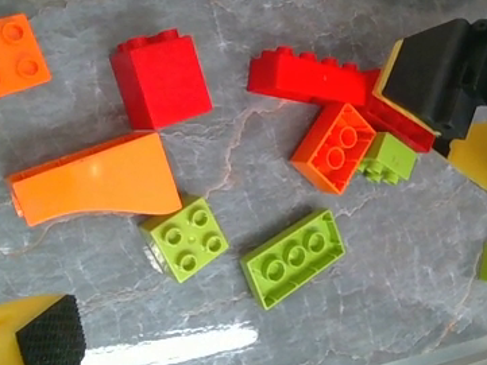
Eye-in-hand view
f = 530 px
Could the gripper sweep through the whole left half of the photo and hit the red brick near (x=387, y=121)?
no
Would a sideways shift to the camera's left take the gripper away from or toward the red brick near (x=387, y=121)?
away from
